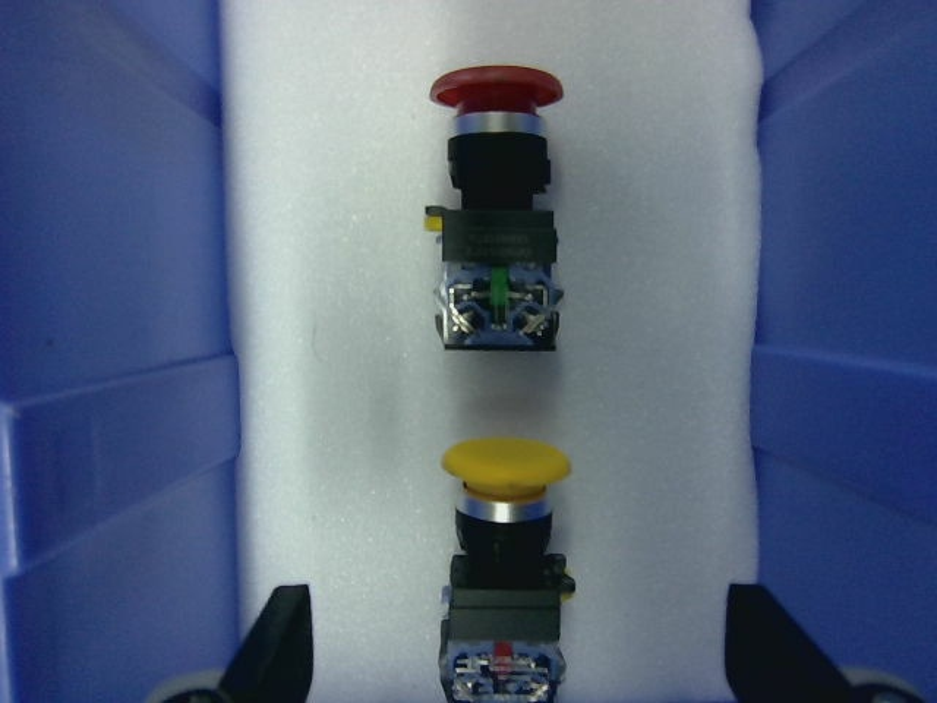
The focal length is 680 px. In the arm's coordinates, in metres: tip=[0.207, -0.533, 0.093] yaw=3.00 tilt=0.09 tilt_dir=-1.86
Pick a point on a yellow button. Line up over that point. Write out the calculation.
Yellow button: pixel (499, 467)
Spot straight below the gripper: (515, 551)
Error right in the image ≈ -0.004 m
Error up in the image ≈ 0.025 m
Image right, in the arm's axes = (cos(yaw), sin(yaw)) = (cos(3.00), sin(3.00)) = (-0.990, 0.141)
Image up, in the arm's axes = (-sin(yaw), cos(yaw)) = (-0.141, -0.990)
Move = error right * image right + error up * image up = -0.004 * (-0.990, 0.141) + 0.025 * (-0.141, -0.990) = (0.000, -0.025) m
New position = tip + move = (0.207, -0.533) + (0.000, -0.025) = (0.207, -0.558) m
Distance to move = sqrt(0.000^2 + (-0.025)^2) = 0.025 m
Lined up to begin with (within 0.02 m)? 0.025 >= 0.02, so no
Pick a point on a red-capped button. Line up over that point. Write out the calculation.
Red-capped button: pixel (483, 88)
Spot straight below the gripper: (515, 551)
Error right in the image ≈ -0.006 m
Error up in the image ≈ 0.130 m
Image right, in the arm's axes = (cos(yaw), sin(yaw)) = (cos(3.00), sin(3.00)) = (-0.990, 0.141)
Image up, in the arm's axes = (-sin(yaw), cos(yaw)) = (-0.141, -0.990)
Move = error right * image right + error up * image up = -0.006 * (-0.990, 0.141) + 0.130 * (-0.141, -0.990) = (-0.012, -0.130) m
New position = tip + move = (0.207, -0.533) + (-0.012, -0.130) = (0.195, -0.663) m
Distance to move = sqrt((-0.012)^2 + (-0.130)^2) = 0.131 m
Lined up to begin with (within 0.02 m)? 0.131 >= 0.02, so no
